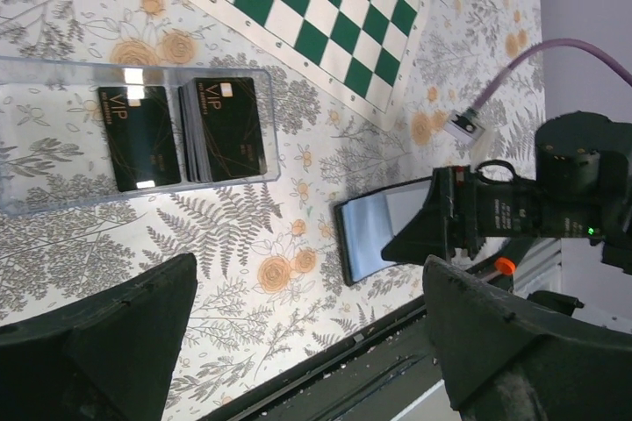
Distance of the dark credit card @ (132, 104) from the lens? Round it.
0.31 m
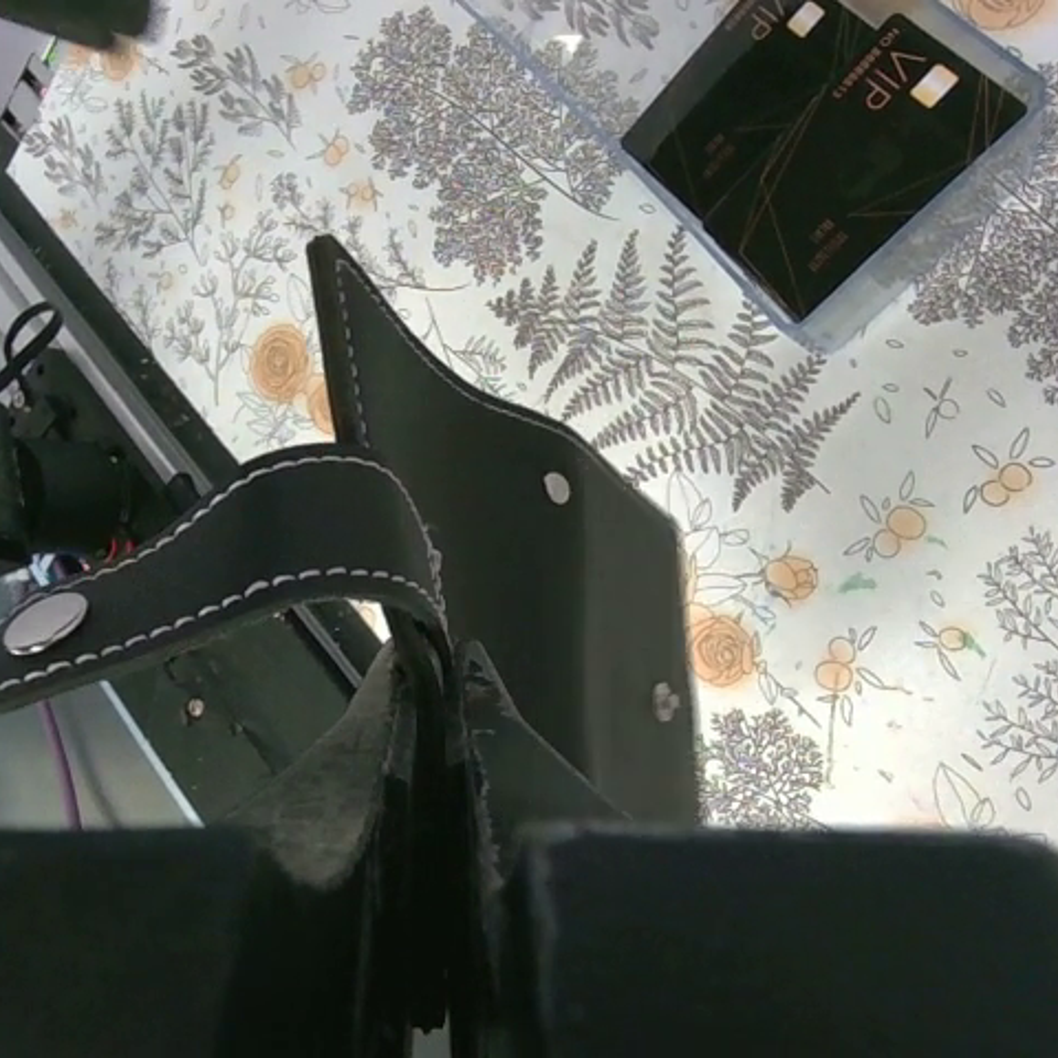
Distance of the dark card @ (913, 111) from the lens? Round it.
0.32 m
